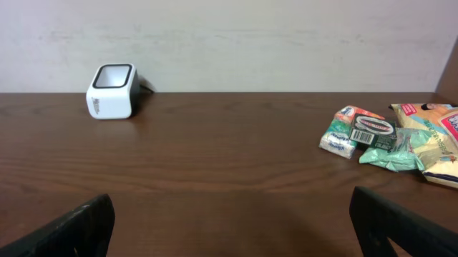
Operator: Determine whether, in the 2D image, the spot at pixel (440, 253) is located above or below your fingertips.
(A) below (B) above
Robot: (A)
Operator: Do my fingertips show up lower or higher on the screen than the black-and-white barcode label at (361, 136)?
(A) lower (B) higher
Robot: (A)
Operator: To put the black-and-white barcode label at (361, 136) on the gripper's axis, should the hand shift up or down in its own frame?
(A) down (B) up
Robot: (A)
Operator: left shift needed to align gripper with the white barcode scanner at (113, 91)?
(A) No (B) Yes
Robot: (B)
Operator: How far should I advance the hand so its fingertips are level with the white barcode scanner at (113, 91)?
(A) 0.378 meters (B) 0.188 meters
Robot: (A)
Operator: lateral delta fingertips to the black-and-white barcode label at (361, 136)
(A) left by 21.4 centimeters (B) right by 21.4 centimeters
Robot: (B)
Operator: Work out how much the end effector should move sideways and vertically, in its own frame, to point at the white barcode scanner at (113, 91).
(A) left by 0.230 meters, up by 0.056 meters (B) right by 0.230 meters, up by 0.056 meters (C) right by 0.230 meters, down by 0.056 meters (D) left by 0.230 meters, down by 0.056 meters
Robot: (D)
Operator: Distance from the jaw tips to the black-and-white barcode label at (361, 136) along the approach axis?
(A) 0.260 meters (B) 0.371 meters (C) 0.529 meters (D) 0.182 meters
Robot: (A)
